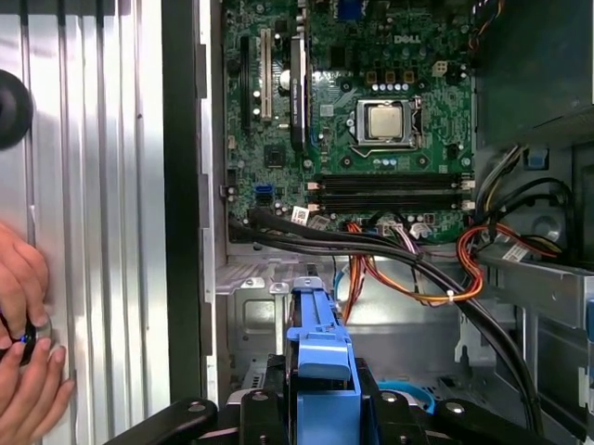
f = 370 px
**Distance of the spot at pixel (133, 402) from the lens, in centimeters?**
39.0 centimeters

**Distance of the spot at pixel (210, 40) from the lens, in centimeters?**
21.6 centimeters

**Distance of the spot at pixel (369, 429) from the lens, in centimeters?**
10.8 centimeters

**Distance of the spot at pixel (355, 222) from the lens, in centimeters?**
35.5 centimeters

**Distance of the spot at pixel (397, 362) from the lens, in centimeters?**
38.4 centimeters

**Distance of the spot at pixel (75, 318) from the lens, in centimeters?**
38.8 centimeters

